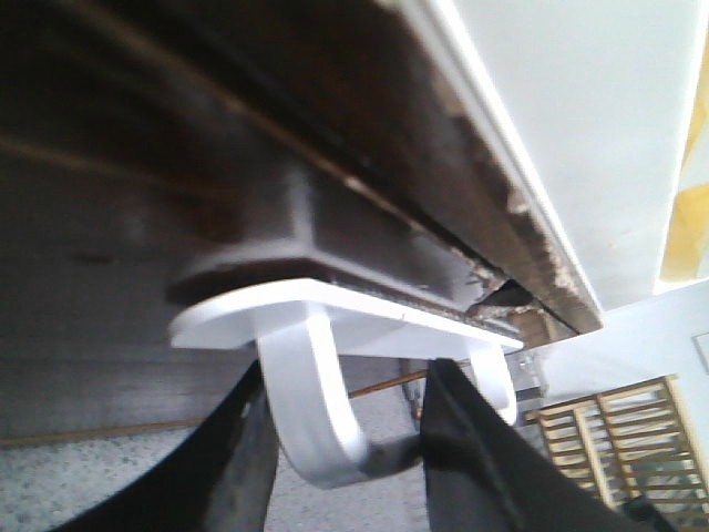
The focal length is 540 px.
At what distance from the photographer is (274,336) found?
0.327ft

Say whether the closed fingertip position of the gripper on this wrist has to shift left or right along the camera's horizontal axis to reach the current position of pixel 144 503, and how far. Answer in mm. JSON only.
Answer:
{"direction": "left", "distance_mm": 24}

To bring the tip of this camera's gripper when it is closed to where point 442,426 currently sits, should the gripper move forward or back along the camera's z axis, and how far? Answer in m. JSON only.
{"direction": "back", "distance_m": 0.019}

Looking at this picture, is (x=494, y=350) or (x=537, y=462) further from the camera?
(x=494, y=350)

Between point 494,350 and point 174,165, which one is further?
point 494,350

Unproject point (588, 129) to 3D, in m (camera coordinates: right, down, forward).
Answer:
(0.035, -0.017, 0.083)

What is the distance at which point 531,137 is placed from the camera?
0.080 metres

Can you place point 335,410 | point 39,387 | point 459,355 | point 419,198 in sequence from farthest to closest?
point 459,355 > point 39,387 > point 335,410 > point 419,198

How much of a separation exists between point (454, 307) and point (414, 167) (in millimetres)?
92

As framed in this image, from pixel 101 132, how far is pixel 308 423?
6.5 centimetres

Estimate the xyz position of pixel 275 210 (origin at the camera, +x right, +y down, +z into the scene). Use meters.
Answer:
(-0.010, -0.004, 0.066)

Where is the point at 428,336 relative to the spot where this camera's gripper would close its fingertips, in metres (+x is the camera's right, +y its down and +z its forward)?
(0.021, -0.008, 0.034)

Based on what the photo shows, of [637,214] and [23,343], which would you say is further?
[637,214]

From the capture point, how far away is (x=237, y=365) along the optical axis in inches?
5.97

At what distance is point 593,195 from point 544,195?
1.6 cm

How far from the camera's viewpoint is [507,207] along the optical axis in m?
0.087

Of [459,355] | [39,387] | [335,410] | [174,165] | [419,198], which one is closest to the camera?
[174,165]

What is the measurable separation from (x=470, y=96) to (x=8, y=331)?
0.076 m

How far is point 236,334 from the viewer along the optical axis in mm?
94

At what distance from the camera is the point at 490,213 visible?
86 millimetres

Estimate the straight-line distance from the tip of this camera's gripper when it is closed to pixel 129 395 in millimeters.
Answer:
75

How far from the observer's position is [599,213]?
12.3cm

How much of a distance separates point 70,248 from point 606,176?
91 mm

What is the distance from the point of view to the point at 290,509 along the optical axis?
354 millimetres

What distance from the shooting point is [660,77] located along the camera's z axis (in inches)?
2.94

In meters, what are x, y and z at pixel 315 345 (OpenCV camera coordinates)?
(-0.007, 0.018, 0.097)
